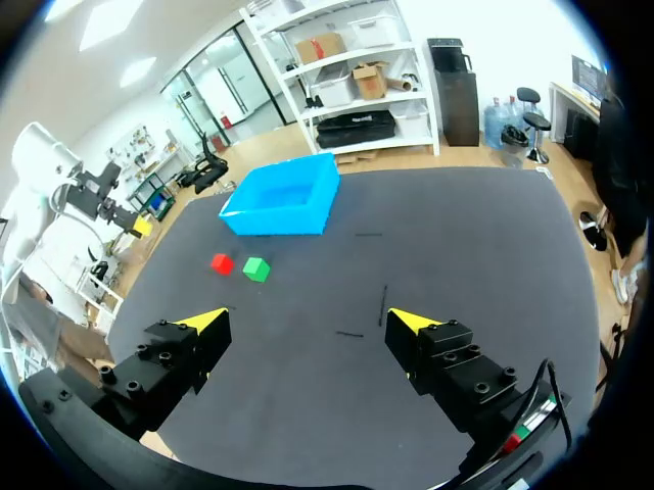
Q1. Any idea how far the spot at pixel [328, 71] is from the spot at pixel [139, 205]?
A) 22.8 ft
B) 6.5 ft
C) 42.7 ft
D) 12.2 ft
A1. D

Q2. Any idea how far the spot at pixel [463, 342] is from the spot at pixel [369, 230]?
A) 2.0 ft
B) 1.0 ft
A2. B

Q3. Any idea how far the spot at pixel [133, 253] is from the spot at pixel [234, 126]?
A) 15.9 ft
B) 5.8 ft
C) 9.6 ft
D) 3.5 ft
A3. C

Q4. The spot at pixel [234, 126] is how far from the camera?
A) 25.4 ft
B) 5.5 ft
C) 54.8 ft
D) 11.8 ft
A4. D

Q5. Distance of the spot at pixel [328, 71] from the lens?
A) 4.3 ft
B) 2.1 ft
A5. A

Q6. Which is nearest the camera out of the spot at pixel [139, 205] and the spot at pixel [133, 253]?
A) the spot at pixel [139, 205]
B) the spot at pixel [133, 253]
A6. B

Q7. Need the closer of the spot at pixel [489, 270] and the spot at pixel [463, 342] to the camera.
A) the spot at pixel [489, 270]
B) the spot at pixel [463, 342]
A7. B

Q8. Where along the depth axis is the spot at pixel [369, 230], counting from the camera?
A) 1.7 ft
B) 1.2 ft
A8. B

